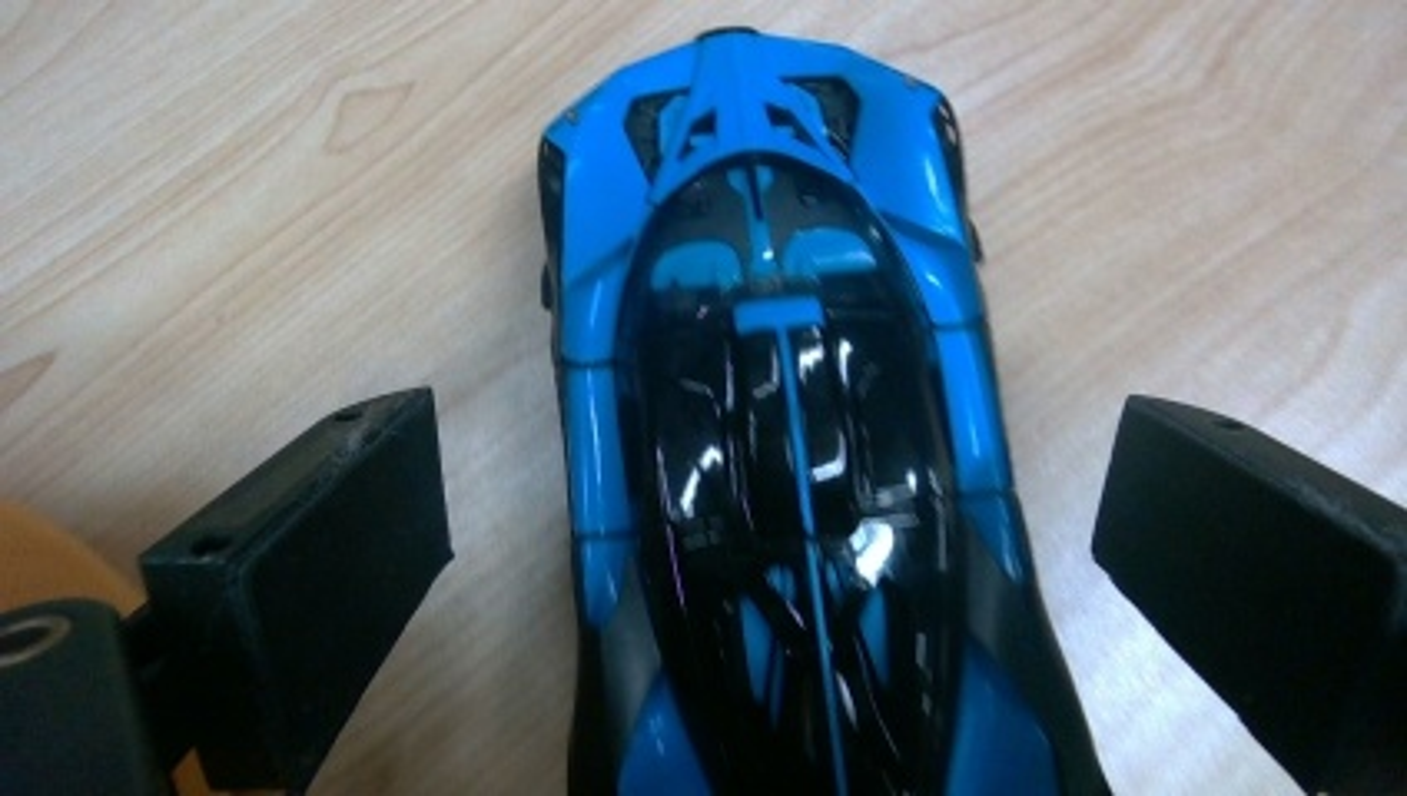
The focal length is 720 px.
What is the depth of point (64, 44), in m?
0.152
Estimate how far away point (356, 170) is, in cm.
14.2
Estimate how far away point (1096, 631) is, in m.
0.116
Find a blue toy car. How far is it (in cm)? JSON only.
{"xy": [824, 655], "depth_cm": 8.8}
